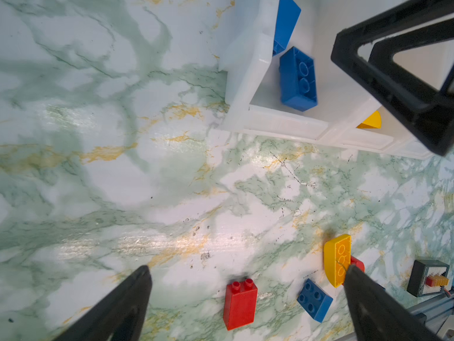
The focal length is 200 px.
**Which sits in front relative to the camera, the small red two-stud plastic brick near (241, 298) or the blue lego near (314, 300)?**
small red two-stud plastic brick

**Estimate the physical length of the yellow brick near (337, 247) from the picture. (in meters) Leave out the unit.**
0.066

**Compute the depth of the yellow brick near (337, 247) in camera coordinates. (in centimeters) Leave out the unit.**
26.8

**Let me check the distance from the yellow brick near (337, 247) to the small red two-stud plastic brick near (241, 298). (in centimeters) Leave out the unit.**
14.2

